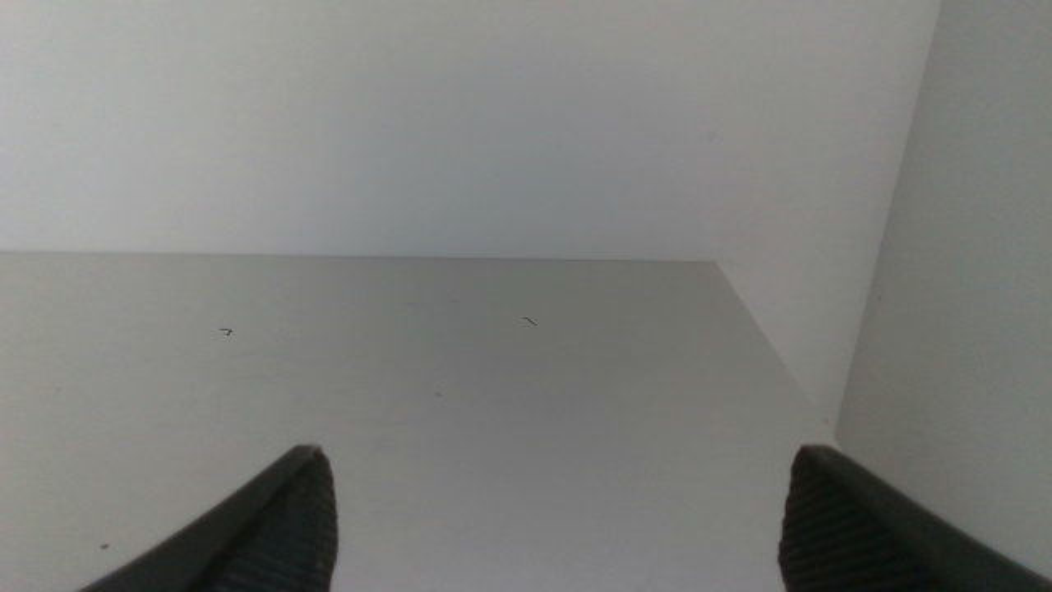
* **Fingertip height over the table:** 186 millimetres
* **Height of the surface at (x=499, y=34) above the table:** 188 millimetres
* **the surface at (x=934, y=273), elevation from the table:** 33 millimetres
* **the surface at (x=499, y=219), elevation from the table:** 34 millimetres
